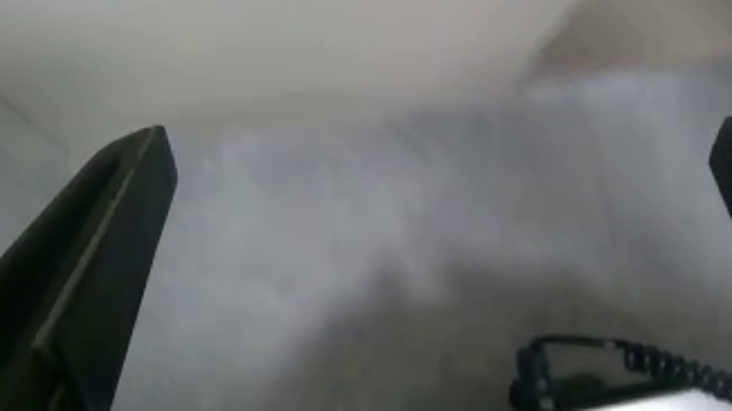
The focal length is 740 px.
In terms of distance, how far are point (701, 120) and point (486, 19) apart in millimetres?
442

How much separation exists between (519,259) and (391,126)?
0.189m

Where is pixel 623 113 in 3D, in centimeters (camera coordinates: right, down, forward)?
(27.9, -10.0, 78.3)

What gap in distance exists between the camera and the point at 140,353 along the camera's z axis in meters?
0.700

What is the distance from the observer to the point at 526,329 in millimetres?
732

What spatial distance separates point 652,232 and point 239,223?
42.6cm

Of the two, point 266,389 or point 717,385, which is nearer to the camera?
point 717,385

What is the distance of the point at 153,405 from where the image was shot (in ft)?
2.277

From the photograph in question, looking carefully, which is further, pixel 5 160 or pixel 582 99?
pixel 582 99

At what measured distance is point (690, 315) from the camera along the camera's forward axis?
2.449 ft

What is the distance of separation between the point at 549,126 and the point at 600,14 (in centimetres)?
14.3

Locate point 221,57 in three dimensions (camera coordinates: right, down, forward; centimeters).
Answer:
(-8.8, -9.1, 45.2)

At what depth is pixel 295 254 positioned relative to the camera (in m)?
0.728

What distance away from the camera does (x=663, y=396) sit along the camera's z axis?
1.646 ft

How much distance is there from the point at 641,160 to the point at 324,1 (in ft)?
1.642

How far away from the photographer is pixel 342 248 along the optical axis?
0.733 metres

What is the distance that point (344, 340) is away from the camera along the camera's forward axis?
0.718 m

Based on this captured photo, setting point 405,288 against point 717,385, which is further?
point 405,288

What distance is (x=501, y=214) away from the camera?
752 mm

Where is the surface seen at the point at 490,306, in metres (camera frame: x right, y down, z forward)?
(0.125, 0.101, 0.734)

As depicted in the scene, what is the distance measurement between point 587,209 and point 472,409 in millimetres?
236
